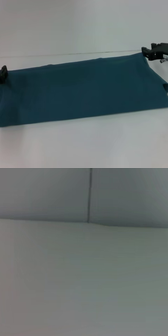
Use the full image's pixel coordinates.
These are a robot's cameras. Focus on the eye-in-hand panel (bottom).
From where the picture was taken, point (163,291) is about 20.5 inches away.
Point (10,217) is at a depth of 35.1 inches.
Seen from the camera, point (29,309) lies at a depth of 17.5 inches.
The estimated distance from point (37,168) to point (163,291) is 19.8 inches.
Taking depth into account, point (149,235) and point (145,188) are 5.6 inches apart.
The camera depth at point (145,188) is 35.3 inches.
A straight line from point (10,217) to point (58,335) would be 22.1 inches long.
